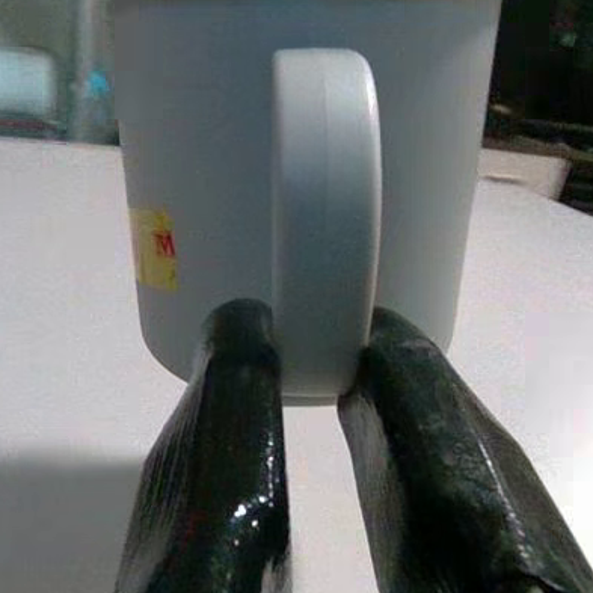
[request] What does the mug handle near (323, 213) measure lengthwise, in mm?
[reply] approx. 49 mm
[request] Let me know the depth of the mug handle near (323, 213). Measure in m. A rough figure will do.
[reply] approx. 0.08 m
